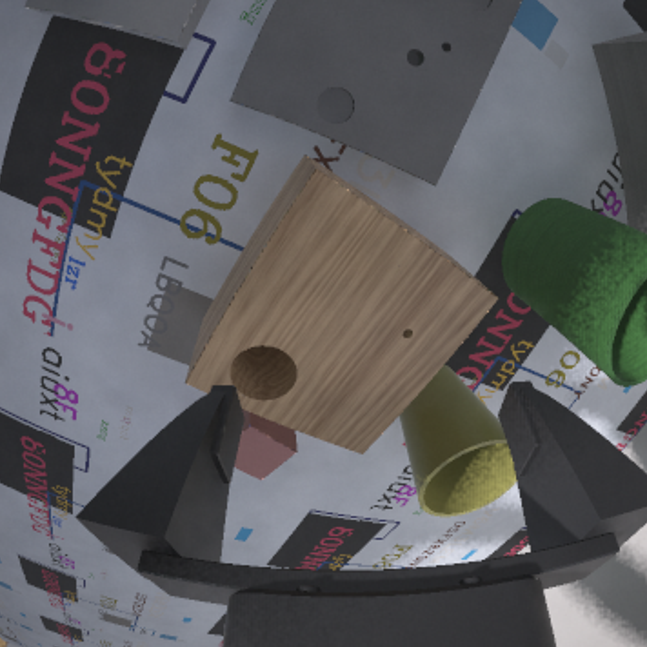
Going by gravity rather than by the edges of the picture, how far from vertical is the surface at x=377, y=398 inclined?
About 90°
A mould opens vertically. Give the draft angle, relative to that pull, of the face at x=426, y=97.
About 90°
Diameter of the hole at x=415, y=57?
About 1 cm
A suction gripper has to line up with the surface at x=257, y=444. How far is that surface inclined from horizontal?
About 1°
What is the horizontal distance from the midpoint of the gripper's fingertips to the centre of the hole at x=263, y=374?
About 4 cm
